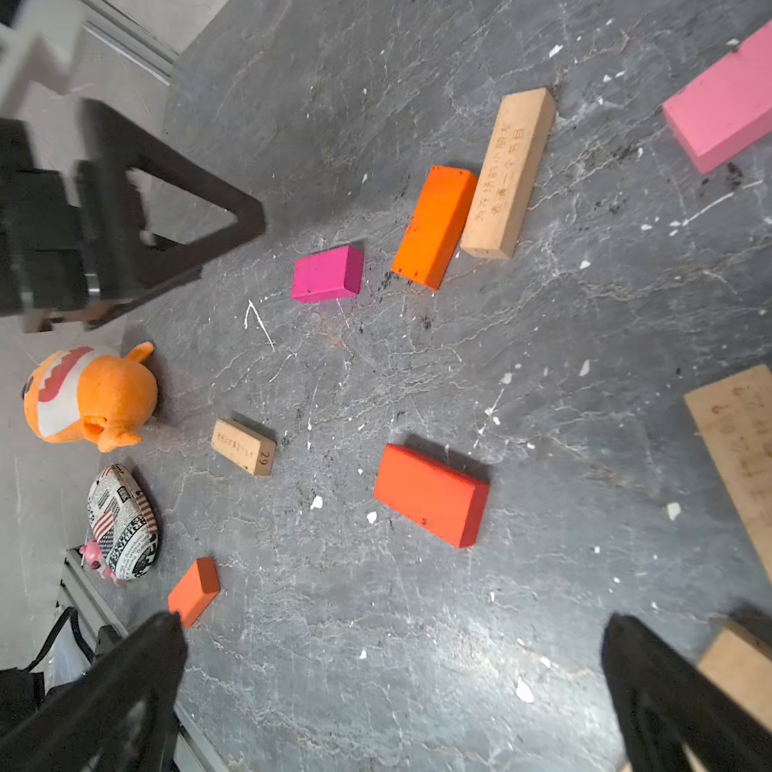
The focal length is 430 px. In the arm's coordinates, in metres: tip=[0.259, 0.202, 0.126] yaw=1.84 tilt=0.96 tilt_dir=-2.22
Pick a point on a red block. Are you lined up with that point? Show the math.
Red block: pixel (432, 494)
Where the gripper would land if lowered vertically: (583, 574)
Offset right in the image: about -0.065 m
Offset up in the image: about 0.030 m
Image right, in the arm's axes = (cos(yaw), sin(yaw)) = (cos(1.84), sin(1.84)) = (-0.266, 0.964)
Image up, in the arm's axes = (-sin(yaw), cos(yaw)) = (-0.964, -0.266)
Move = offset right * image right + offset up * image up = -0.065 * (-0.266, 0.964) + 0.030 * (-0.964, -0.266) = (-0.012, -0.071) m
New position = tip + move = (0.259, 0.202) + (-0.012, -0.071) = (0.247, 0.131) m
Length of the move = sqrt((-0.012)^2 + (-0.071)^2) = 0.072 m
Lined up (within 0.02 m)? 0.072 >= 0.02, so no
